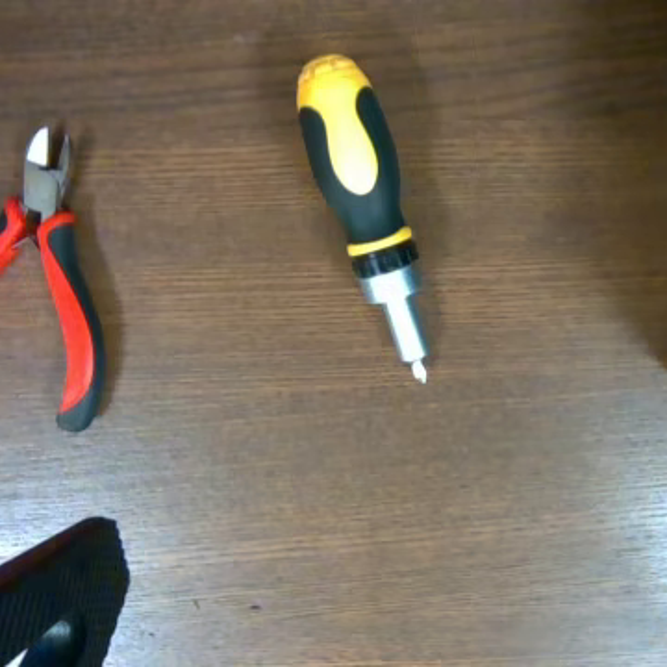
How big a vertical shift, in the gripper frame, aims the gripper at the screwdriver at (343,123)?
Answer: Up 0.048 m
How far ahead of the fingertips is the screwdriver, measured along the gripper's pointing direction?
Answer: Approximately 0.137 m
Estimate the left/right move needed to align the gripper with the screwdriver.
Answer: Left 0.022 m
